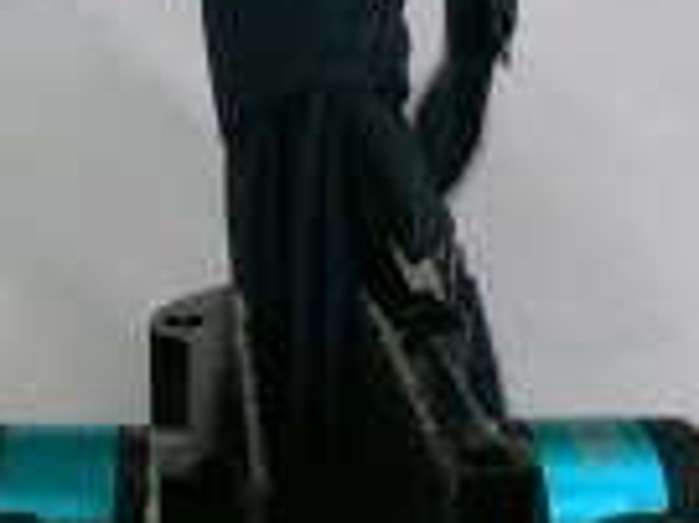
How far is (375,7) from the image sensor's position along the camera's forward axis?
8.6cm

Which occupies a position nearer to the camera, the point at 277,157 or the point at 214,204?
the point at 277,157

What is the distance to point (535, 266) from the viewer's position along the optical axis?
0.195 meters

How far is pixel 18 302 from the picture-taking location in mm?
187

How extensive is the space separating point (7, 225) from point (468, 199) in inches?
3.17

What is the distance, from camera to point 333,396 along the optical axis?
0.088 m

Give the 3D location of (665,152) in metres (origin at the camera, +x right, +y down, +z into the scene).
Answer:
(0.054, -0.018, 0.207)

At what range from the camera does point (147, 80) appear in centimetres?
21.1

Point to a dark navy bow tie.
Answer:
[302,33]

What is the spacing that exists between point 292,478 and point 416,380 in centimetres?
1.7

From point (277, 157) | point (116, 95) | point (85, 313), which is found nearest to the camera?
point (277, 157)

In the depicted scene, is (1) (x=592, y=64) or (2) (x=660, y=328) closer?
(2) (x=660, y=328)

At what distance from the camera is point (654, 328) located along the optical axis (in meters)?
0.191

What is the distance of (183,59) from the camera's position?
21.3cm

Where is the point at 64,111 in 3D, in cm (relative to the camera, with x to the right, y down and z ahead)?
(-5.3, -2.8, 20.6)

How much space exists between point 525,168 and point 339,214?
0.125 meters

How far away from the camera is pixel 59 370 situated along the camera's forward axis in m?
0.182
